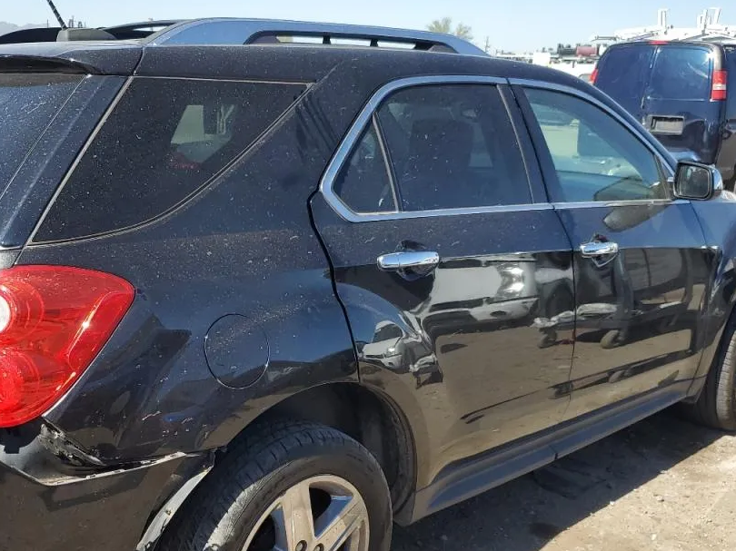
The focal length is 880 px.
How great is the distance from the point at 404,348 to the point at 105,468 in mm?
979

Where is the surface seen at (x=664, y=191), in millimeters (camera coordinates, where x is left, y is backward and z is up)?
(-1288, -4004, 359)

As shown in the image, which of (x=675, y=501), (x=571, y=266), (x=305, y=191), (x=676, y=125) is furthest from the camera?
(x=676, y=125)

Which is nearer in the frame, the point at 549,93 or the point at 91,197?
the point at 91,197

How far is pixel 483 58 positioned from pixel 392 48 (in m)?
0.45

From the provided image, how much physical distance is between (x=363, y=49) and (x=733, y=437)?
3.11m

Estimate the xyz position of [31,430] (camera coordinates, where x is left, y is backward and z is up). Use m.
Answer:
(0.76, -1.93, -0.35)

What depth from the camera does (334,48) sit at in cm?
276

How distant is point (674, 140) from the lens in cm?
1075

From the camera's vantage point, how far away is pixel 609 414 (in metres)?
3.79

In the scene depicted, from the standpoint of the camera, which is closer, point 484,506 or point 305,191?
point 305,191

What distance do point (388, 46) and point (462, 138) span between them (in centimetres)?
42

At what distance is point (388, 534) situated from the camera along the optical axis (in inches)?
108

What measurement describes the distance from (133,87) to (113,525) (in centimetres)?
109

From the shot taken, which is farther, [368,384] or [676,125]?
[676,125]

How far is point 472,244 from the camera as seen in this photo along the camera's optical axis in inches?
113

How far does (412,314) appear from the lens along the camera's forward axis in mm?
2646

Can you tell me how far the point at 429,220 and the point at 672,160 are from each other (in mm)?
1833

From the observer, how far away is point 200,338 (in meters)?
2.12

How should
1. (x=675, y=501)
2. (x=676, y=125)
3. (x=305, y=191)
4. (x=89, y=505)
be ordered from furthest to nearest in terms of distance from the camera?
(x=676, y=125), (x=675, y=501), (x=305, y=191), (x=89, y=505)

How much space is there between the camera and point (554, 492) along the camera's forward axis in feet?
13.1

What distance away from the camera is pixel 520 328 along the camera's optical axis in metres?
3.04

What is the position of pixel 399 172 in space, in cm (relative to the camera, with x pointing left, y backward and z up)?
(-9, -280, 32)
